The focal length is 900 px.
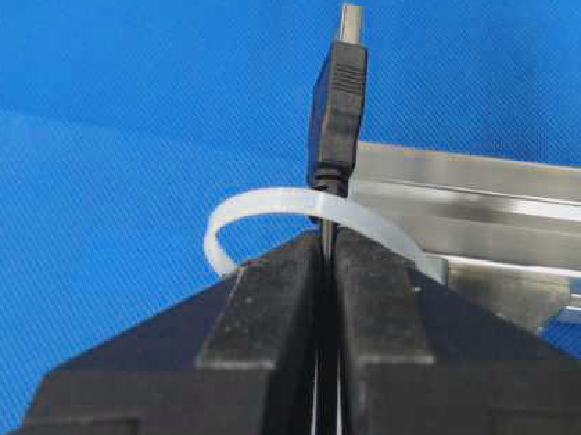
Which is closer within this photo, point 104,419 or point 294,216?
point 104,419

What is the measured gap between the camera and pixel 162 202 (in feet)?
0.80

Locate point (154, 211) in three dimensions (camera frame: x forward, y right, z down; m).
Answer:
(0.243, -0.036, -0.002)

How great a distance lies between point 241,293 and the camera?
114 millimetres

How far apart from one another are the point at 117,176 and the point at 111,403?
0.18 meters

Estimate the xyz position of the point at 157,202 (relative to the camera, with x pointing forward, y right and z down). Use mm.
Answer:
(244, -36, -4)

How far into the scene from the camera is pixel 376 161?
216 millimetres

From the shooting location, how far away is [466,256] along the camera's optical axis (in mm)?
203

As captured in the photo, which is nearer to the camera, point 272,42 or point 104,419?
point 104,419

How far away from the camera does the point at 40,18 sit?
0.27 metres

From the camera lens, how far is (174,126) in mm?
256

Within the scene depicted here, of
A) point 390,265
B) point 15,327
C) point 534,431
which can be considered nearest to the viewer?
point 534,431

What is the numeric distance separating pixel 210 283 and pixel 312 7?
3.82 inches

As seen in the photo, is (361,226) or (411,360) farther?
(361,226)

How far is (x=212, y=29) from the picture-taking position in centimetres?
27.3

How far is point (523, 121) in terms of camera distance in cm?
25.9

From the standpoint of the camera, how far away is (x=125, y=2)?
277 millimetres

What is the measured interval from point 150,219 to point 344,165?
0.09 metres

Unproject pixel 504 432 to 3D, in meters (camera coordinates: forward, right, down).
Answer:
(0.074, 0.018, 0.018)

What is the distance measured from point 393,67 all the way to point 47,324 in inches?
4.81

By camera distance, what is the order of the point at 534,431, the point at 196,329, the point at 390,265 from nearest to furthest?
1. the point at 534,431
2. the point at 196,329
3. the point at 390,265

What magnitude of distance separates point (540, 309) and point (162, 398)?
0.464ft

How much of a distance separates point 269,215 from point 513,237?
6.9 centimetres
